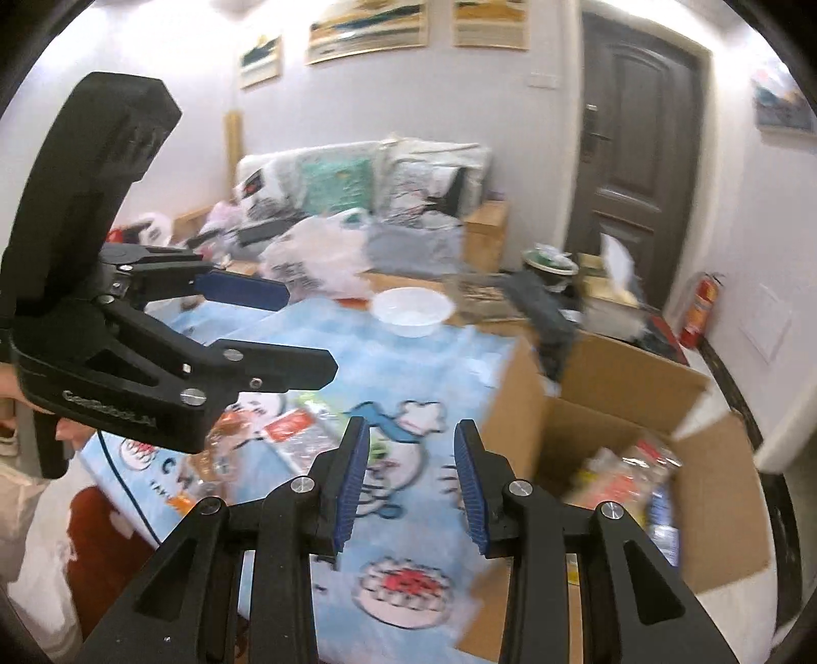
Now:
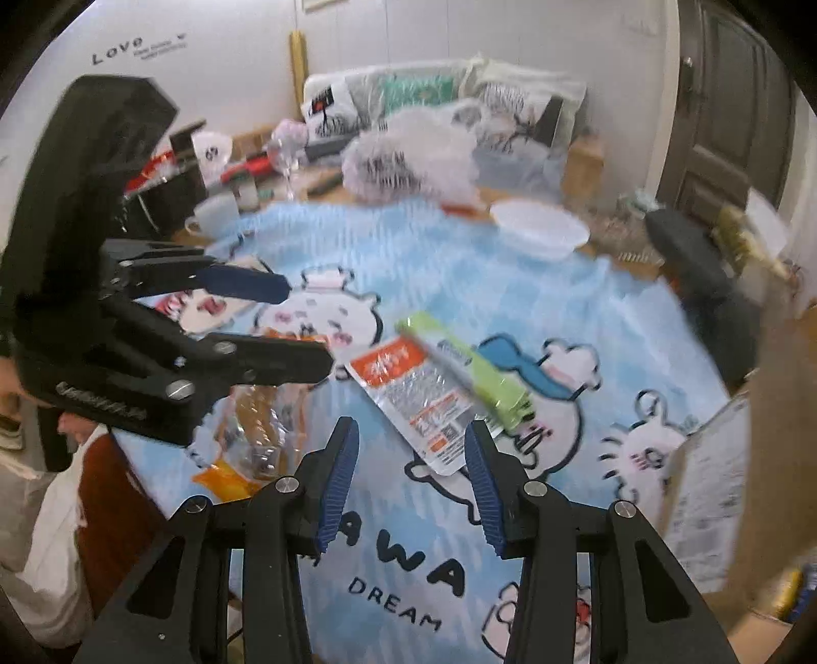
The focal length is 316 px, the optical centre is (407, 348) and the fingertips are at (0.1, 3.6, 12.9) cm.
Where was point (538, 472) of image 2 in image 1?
[387, 492]
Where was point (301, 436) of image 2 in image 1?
[233, 477]
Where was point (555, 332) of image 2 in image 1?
[411, 395]
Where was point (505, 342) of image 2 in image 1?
[371, 406]
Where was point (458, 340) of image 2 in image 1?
[335, 409]
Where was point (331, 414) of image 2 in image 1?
[251, 464]
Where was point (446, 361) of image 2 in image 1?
[326, 423]
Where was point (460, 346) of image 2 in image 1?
[336, 412]
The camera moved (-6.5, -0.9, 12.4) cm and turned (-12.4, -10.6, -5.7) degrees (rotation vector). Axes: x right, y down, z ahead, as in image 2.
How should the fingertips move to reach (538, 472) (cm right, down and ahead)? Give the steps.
Same point in image 1: (387, 492)
Lens distortion: too large to triangulate
Estimated depth ≈ 19.4 cm
Right of the camera ≈ 9.1 cm
Down from the camera ≈ 8.7 cm
From the fingertips = (right, down, depth) - fingertips = (9.1, 8.7, 19.4) - (0.1, 3.6, 12.9) = (9.0, 5.1, 6.5) cm
If I closed now, would that point be between the fingertips? no
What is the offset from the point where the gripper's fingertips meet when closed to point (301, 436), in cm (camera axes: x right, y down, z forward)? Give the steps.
Same point in image 1: (233, 477)
Lens distortion: too large to triangulate
Estimated depth ≈ 20.9 cm
Right of the camera ≈ -7.5 cm
Down from the camera ≈ 6.2 cm
From the fingertips = (right, down, depth) - fingertips = (-7.5, 6.2, 20.9) - (0.1, 3.6, 12.9) = (-7.6, 2.6, 8.0) cm
If I closed now, would that point be between the fingertips? no
